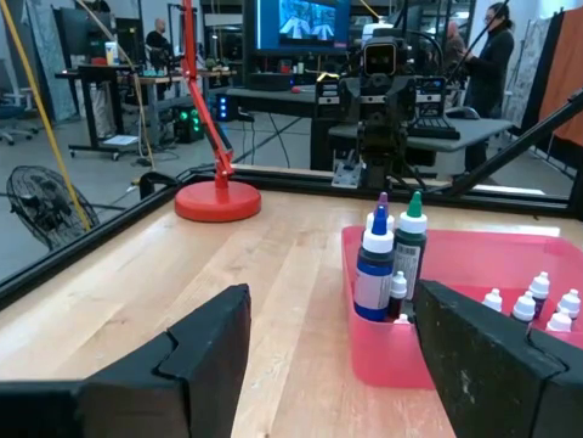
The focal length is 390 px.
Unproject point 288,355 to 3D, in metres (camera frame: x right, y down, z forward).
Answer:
(-0.003, 0.122, 0.348)

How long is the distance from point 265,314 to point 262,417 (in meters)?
0.13

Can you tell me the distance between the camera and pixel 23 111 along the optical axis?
4.69m

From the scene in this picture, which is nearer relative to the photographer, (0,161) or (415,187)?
(415,187)

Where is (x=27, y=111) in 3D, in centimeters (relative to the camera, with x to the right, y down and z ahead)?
(-321.4, -130.6, 475.8)

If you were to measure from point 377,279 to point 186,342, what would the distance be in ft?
1.03

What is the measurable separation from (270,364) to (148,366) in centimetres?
29.5

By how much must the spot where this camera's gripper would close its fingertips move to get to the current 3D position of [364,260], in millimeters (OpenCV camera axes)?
(58, 19, 258)

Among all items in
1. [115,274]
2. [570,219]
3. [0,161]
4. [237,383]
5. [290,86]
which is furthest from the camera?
[0,161]

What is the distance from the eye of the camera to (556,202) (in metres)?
0.71

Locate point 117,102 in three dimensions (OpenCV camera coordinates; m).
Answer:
(-1.869, -1.242, 4.210)

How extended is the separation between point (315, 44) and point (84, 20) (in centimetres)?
359.8

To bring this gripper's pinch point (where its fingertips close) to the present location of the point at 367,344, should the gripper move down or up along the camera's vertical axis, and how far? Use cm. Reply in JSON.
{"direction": "down", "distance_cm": 7.8}

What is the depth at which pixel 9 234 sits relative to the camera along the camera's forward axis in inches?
91.36

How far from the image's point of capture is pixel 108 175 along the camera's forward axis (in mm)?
3384

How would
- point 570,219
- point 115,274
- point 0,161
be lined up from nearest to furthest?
point 115,274
point 570,219
point 0,161

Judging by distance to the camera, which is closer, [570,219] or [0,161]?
[570,219]

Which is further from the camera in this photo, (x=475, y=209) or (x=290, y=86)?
(x=290, y=86)

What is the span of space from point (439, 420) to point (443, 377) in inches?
9.53

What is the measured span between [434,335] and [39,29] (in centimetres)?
550.7

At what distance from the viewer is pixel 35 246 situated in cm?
218.0

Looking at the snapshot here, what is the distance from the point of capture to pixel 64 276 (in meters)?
0.46

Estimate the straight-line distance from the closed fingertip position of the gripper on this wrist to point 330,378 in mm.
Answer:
244

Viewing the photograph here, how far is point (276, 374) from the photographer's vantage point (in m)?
0.33

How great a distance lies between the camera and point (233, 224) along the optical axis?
24.43 inches

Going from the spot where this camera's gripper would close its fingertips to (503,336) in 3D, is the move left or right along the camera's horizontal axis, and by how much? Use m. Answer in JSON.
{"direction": "right", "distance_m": 0.028}

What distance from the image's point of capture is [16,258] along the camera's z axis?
6.703 ft
